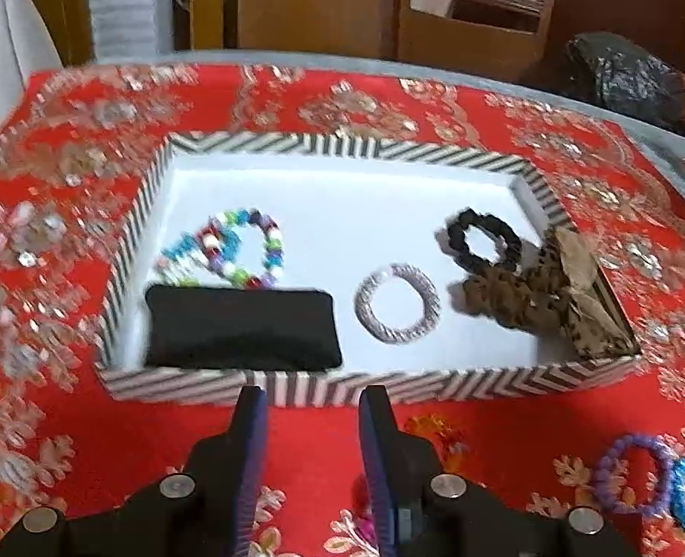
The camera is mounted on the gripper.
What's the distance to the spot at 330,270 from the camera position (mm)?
318 millimeters.
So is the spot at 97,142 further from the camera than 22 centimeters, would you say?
Yes.
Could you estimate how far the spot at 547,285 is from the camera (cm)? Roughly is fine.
31 centimeters.
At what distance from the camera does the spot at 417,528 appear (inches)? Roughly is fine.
3 inches.
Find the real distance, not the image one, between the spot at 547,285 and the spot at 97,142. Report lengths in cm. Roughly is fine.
44 centimeters.
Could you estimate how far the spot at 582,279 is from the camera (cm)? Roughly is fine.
30 centimeters.
